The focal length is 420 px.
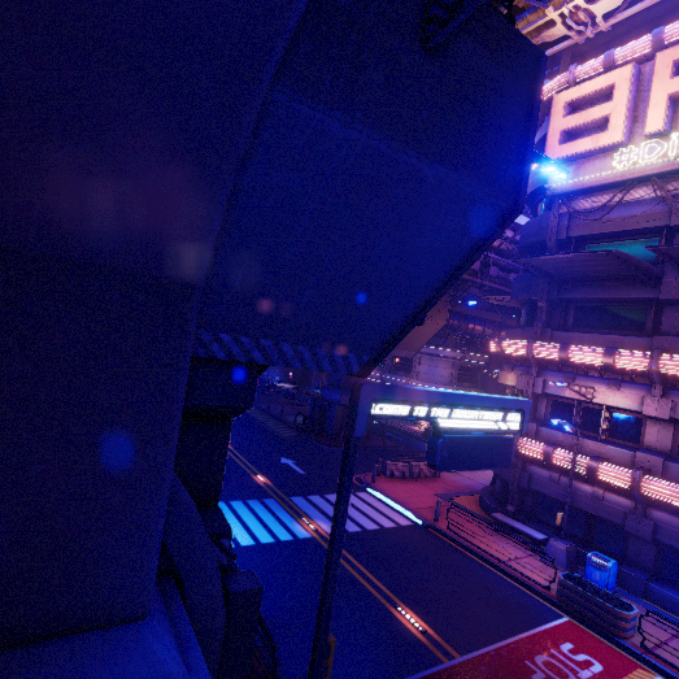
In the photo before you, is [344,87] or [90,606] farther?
[344,87]

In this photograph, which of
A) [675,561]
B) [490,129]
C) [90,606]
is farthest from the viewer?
[675,561]

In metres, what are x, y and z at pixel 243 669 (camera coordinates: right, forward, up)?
(-1.99, 8.48, -6.70)

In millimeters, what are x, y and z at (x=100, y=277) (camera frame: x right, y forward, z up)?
(-2438, 4033, 638)

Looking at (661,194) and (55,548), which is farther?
(661,194)

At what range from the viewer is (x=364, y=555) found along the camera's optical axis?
54.5 ft

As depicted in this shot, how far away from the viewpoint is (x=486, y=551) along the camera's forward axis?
18434 mm

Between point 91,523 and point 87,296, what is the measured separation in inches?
93.1

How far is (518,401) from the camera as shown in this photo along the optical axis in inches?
405

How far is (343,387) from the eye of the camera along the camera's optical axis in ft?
115

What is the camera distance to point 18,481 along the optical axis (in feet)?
12.5

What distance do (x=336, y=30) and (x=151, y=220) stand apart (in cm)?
331

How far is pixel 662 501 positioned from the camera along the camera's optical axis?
55.4 feet

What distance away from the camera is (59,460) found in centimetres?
397

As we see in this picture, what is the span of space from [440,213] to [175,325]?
455 centimetres

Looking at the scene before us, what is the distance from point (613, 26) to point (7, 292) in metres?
29.6

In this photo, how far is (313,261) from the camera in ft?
22.2

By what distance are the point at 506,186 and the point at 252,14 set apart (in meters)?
5.13

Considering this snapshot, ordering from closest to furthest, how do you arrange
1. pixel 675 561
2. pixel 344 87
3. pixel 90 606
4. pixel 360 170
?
pixel 90 606 < pixel 344 87 < pixel 360 170 < pixel 675 561

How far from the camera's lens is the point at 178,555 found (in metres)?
6.19

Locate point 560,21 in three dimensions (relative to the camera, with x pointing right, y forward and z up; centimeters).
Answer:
(985, 1923, 1437)

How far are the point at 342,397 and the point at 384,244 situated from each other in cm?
2820

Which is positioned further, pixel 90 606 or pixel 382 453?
pixel 382 453
